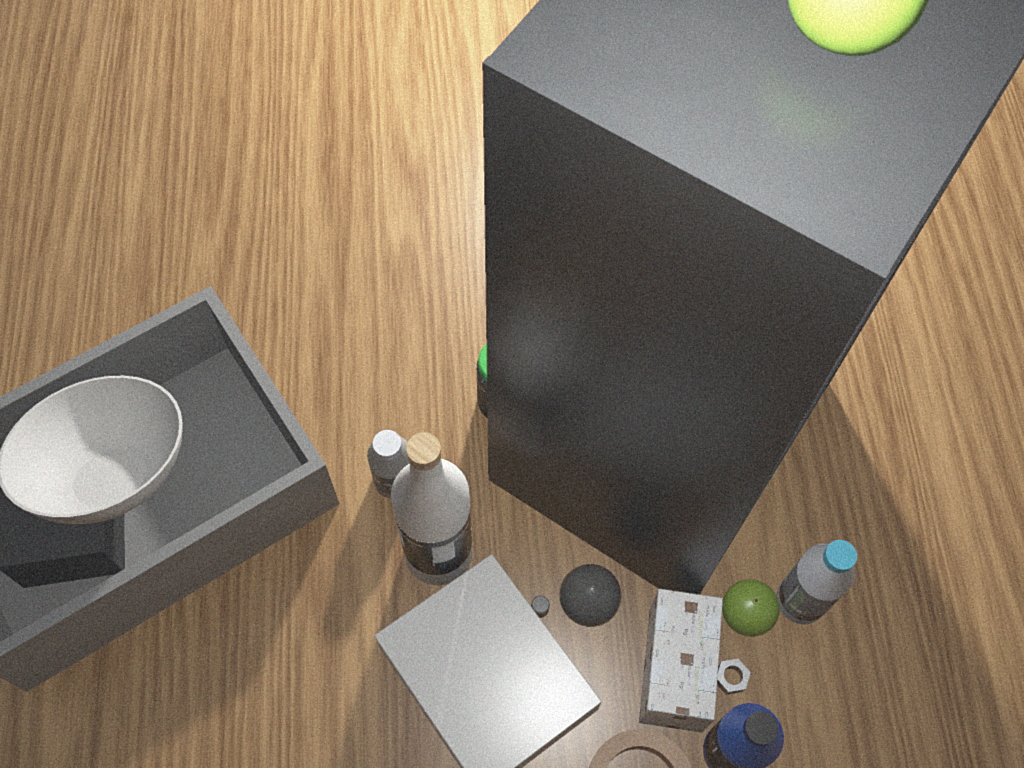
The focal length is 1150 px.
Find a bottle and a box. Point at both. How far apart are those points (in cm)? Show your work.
Bottle: pixel (744, 738), depth ≈ 107.2 cm
Box: pixel (681, 661), depth ≈ 115.5 cm
Offset in the image plane ≈ 7.0 cm
Depth offset = 115.5 - 107.2 = 8.3 cm
Straight-line distance = √(offset in the image plane² + depth offset²) = √(7.0² + 8.3²) = 10.9 cm
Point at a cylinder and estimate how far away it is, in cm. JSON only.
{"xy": [540, 606], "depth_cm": 123.5}
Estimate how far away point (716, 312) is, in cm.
75.8
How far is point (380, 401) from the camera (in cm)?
136.2
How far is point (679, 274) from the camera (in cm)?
74.9
